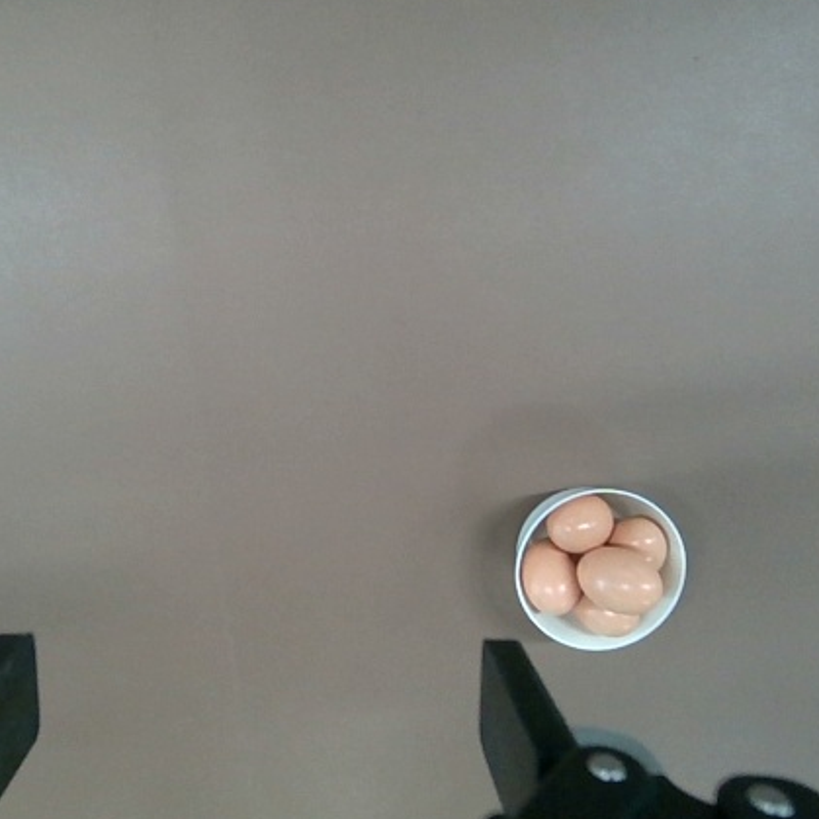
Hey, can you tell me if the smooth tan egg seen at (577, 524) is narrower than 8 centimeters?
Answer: yes
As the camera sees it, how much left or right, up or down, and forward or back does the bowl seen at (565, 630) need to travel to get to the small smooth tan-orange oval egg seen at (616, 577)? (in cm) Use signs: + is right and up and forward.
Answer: (+2.2, +4.7, -3.6)
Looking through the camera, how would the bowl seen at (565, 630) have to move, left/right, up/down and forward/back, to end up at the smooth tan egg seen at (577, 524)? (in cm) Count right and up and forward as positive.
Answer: (+0.2, +7.9, -1.8)
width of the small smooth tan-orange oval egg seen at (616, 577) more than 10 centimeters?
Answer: no
